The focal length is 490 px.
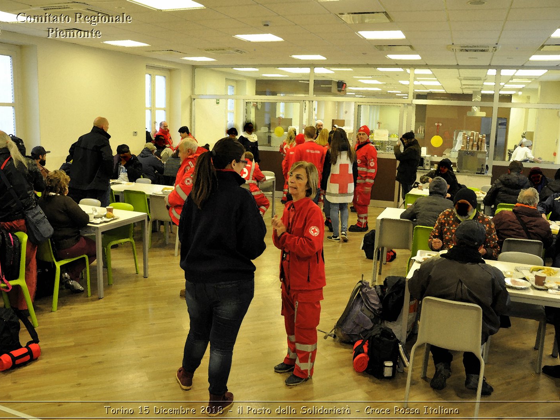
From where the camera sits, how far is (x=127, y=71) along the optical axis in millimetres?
10679

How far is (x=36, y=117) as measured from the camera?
8.76 metres

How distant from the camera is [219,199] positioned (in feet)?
8.61

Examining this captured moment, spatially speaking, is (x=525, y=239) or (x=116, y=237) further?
(x=116, y=237)

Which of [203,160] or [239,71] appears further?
[239,71]

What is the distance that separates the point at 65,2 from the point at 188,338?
4646mm

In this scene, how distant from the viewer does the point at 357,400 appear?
3203 millimetres

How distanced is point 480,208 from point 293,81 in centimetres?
639

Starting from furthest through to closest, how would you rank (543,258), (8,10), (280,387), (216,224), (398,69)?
(398,69)
(8,10)
(543,258)
(280,387)
(216,224)

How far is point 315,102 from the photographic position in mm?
11668

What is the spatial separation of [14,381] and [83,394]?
55 cm

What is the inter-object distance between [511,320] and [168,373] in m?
3.25

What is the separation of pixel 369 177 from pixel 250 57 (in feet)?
13.7

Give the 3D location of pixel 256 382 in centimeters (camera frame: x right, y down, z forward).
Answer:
(-16, 119, 335)

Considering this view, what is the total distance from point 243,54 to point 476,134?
5.21 m

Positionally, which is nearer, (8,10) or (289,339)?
(289,339)

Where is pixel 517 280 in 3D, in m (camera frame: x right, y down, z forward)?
(1.63, 0.49, 3.35)

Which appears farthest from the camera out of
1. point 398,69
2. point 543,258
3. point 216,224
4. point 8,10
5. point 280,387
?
point 398,69

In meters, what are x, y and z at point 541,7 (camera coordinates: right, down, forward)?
(2.74, -2.12, 5.09)

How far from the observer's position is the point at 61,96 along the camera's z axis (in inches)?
359

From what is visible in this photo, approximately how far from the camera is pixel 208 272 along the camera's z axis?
2642mm

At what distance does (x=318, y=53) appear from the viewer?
9.55 metres

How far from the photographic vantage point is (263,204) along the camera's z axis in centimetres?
460
